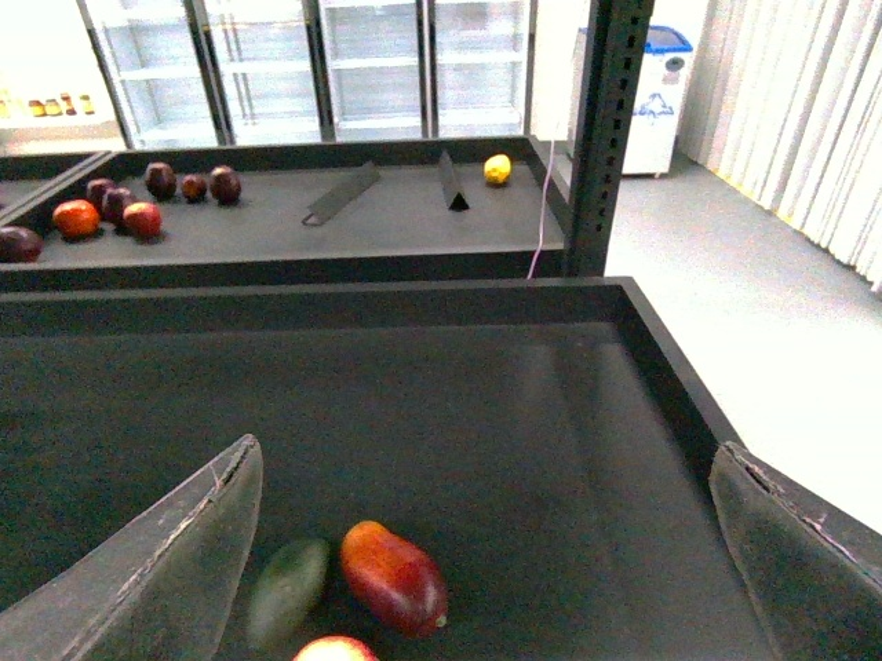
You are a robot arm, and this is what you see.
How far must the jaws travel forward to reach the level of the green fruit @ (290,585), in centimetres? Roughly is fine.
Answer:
22cm along the approach axis.
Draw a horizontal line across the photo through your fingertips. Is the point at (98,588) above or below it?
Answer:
In the photo, the point at (98,588) is below the fingertips.
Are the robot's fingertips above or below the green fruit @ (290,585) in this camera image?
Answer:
In the camera image, the robot's fingertips are above the green fruit @ (290,585).
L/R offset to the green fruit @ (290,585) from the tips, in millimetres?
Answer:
Looks like 136mm left.
